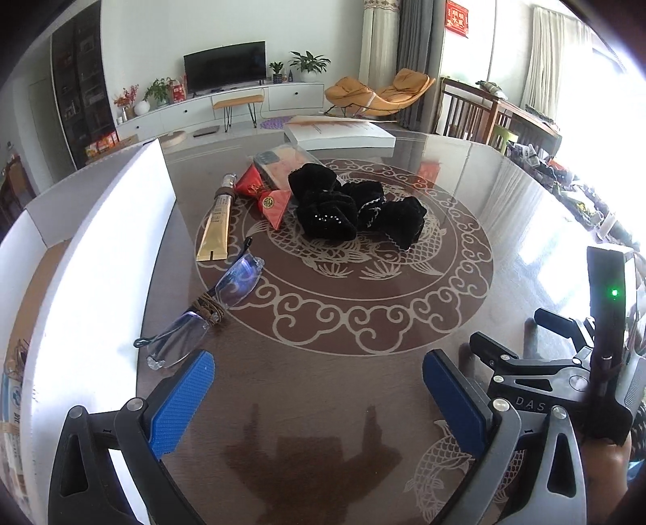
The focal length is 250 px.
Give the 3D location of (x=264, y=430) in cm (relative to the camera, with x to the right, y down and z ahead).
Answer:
(-3.4, 9.9, 14.0)

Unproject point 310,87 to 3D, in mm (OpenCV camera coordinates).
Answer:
(-66, -2118, 2124)

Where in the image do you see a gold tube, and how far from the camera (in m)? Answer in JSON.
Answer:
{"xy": [215, 230], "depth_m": 0.246}

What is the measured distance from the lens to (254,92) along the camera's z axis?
79.62 inches

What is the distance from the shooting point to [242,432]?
0.451ft

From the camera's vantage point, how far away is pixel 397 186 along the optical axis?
337 millimetres

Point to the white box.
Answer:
(101, 258)

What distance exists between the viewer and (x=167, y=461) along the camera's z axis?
115mm

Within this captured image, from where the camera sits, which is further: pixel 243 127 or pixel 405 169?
pixel 243 127

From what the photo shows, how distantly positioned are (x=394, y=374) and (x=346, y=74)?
3122 millimetres

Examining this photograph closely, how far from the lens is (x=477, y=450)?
0.170ft

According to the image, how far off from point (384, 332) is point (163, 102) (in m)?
3.133

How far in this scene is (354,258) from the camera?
0.784 ft

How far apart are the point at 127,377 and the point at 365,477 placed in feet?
0.605

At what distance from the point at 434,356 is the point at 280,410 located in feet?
0.350

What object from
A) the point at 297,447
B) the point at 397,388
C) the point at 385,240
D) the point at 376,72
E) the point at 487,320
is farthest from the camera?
the point at 376,72

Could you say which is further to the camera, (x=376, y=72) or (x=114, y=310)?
(x=376, y=72)

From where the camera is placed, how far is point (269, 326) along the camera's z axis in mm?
190

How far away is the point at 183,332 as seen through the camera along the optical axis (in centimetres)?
18.2
